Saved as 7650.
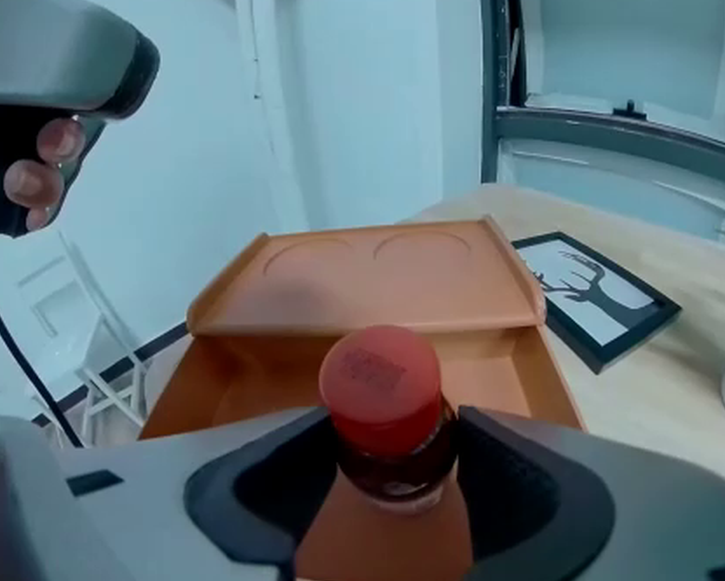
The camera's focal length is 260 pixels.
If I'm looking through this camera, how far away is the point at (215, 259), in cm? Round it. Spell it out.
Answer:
One hundred forty-one centimetres.
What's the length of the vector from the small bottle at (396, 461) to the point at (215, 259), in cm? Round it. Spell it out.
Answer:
One hundred fifty-nine centimetres.
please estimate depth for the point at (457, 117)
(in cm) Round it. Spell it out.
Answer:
Sixty-seven centimetres.
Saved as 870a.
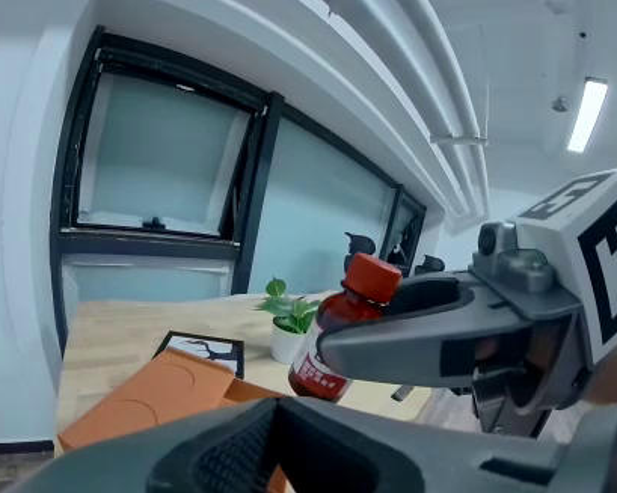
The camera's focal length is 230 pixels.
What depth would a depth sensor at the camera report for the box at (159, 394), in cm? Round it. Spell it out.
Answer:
Twenty-four centimetres.
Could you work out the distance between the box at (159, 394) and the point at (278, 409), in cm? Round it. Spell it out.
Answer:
Twenty-eight centimetres.
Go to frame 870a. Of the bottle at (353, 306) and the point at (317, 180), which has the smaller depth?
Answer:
The bottle at (353, 306).
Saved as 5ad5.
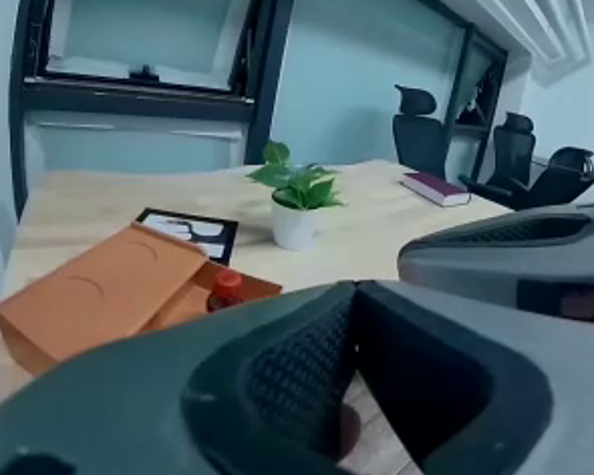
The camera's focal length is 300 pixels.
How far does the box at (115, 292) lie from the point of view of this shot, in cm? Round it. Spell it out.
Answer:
Thirty-six centimetres.
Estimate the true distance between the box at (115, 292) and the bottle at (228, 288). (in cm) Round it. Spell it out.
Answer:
Fourteen centimetres.
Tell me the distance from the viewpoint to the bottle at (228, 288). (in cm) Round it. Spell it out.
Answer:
Thirty-six centimetres.
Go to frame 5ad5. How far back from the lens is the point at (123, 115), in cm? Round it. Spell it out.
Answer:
One hundred three centimetres.
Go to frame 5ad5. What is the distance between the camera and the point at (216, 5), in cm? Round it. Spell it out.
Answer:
One hundred five centimetres.
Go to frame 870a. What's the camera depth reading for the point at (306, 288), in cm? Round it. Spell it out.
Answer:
One hundred eighty-two centimetres.
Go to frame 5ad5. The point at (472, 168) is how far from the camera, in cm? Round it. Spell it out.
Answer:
Two hundred ninety-two centimetres.
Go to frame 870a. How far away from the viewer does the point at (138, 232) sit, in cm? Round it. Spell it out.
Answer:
Eighty-nine centimetres.
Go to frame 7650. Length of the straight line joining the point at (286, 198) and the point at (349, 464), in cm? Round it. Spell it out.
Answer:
One hundred twenty centimetres.
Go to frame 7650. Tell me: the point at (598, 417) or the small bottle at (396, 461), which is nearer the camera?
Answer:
The small bottle at (396, 461).
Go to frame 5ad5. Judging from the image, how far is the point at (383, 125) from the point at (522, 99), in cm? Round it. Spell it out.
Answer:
One hundred eighty-three centimetres.
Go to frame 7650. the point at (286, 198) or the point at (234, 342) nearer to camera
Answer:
The point at (234, 342).
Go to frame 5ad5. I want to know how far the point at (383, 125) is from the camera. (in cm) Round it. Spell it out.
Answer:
One hundred eighty-three centimetres.
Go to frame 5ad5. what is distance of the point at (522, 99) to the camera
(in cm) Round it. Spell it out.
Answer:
Two hundred twenty-nine centimetres.
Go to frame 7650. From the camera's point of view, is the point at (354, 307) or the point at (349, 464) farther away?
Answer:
The point at (354, 307).
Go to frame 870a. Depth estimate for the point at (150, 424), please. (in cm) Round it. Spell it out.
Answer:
Eighteen centimetres.
